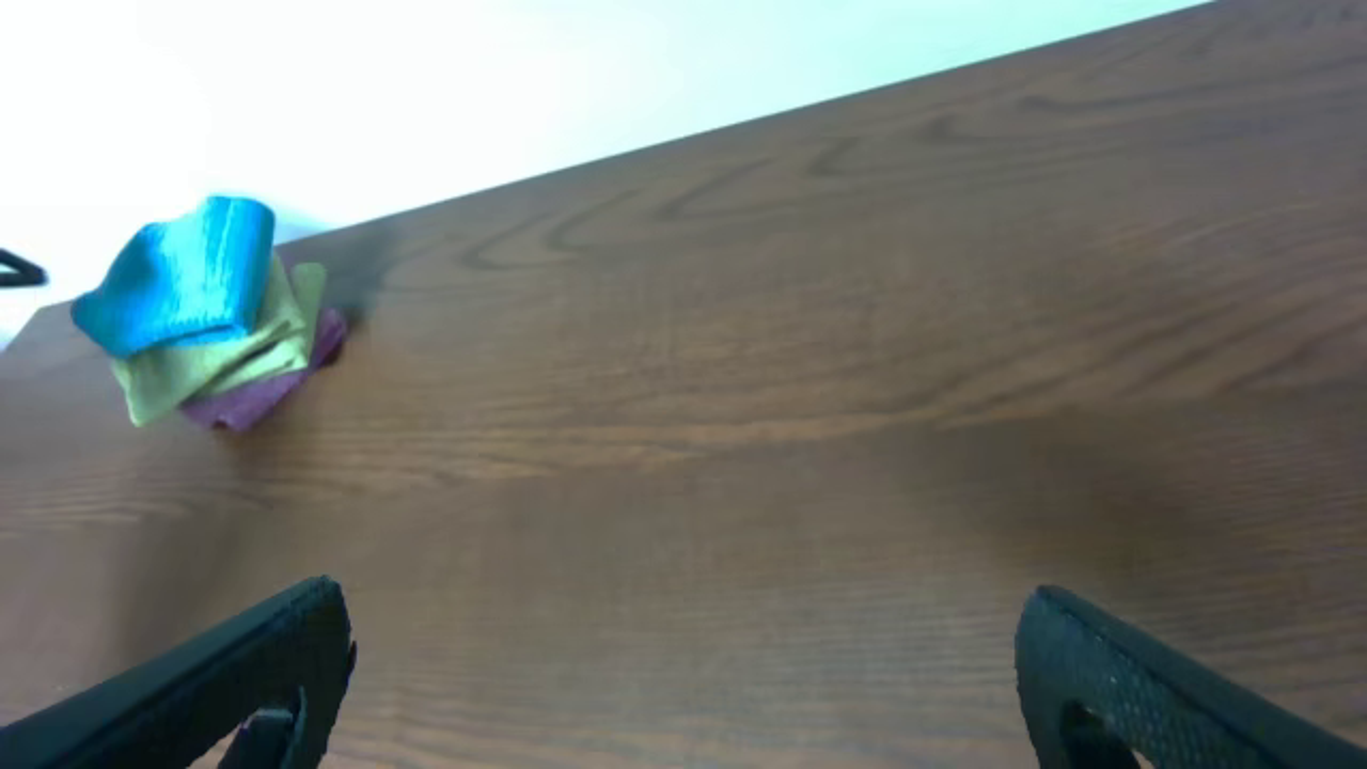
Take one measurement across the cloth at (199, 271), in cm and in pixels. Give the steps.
True span: about 15.6 cm
Opposite edges: (93, 289), (271, 260)
Apparent span = sqrt((271 - 93)^2 + (289 - 260)^2) = 180 px
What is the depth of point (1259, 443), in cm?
33.6
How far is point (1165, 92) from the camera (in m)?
0.49
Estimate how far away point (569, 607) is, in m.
0.41
